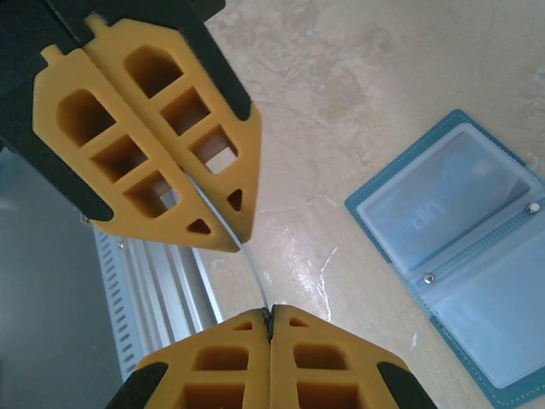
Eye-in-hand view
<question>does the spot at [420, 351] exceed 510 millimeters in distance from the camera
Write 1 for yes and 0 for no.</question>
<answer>0</answer>
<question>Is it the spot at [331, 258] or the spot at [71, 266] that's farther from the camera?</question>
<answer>the spot at [71, 266]</answer>
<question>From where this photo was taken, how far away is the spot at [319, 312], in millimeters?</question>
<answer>about 260 millimeters</answer>
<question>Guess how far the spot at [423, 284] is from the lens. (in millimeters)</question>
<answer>about 218 millimeters</answer>
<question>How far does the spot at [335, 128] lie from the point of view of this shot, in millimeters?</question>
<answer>about 286 millimeters</answer>
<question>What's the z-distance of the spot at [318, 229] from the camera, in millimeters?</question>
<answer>about 275 millimeters</answer>
